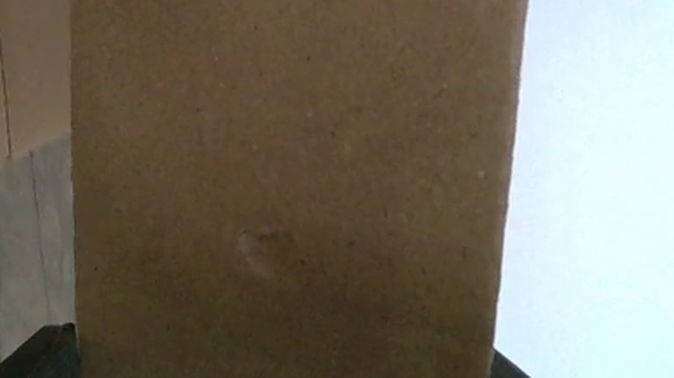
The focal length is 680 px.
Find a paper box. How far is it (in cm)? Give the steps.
Position in the image: (294, 100)
Endpoints: (76, 228), (502, 228)
Apparent size = 502 − 76 = 426 px
Actual size ≈ 5.0 cm
Depth = focal length × actual size / apparent size = 680 × 5.0 / 426 = 8.0 cm
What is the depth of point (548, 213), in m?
0.45
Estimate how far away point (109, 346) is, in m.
0.09
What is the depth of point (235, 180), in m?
0.08
